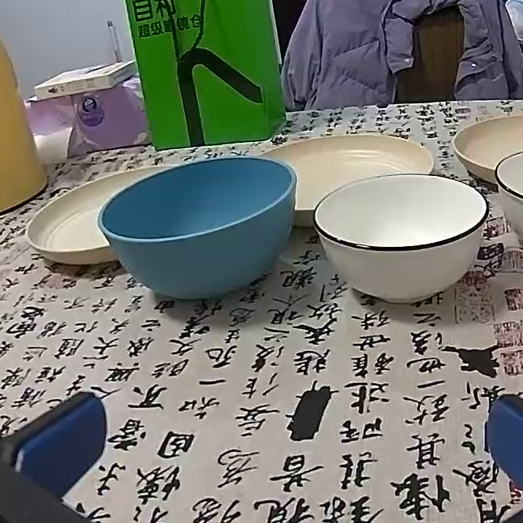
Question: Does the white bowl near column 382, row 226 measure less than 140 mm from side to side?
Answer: yes

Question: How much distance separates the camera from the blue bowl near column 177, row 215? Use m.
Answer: 0.484 m

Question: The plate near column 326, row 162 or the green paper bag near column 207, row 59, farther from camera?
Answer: the green paper bag

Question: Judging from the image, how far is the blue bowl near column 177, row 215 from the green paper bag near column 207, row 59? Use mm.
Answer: 329 mm

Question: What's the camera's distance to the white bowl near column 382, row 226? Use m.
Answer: 0.424 m

